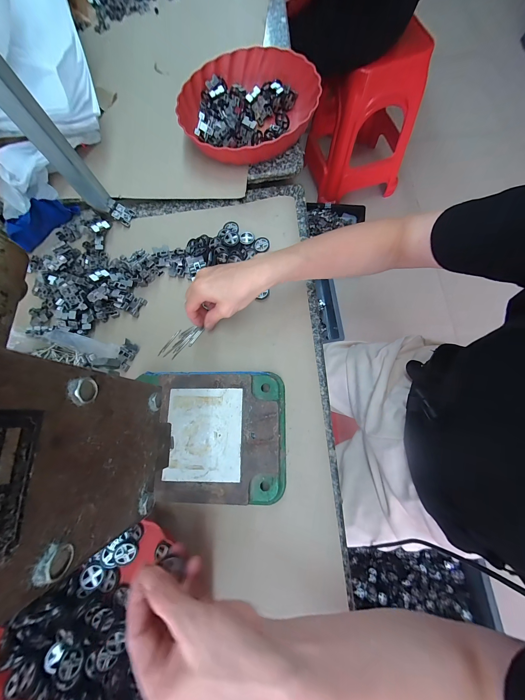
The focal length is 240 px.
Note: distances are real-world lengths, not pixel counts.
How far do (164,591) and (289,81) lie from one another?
750mm

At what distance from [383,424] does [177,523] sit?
34.9cm

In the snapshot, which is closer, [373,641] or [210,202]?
[373,641]

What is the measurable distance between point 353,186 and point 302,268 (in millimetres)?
1143

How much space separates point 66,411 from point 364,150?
5.642 feet

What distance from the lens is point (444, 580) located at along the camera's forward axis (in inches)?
31.07

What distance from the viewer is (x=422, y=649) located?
21.8 cm

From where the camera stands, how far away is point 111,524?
4.35 inches

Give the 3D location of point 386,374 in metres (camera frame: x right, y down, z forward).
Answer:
(0.235, 0.047, 0.459)

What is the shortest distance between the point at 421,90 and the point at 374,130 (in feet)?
1.02

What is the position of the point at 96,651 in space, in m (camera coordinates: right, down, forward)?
(-0.190, 0.345, 0.277)

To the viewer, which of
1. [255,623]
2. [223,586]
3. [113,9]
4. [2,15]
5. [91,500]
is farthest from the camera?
[113,9]

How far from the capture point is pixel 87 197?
0.41m

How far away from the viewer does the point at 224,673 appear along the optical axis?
0.17 metres

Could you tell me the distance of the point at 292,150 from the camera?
42.8 cm

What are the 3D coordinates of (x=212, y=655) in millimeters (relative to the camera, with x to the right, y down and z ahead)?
(-34, 211, 168)

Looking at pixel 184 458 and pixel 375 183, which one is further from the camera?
pixel 375 183

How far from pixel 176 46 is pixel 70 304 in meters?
0.73

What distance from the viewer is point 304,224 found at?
0.42m

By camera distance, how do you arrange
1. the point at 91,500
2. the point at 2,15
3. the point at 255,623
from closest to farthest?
the point at 91,500 < the point at 255,623 < the point at 2,15

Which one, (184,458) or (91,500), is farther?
(184,458)

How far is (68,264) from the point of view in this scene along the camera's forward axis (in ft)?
1.38

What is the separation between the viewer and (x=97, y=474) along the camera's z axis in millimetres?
104
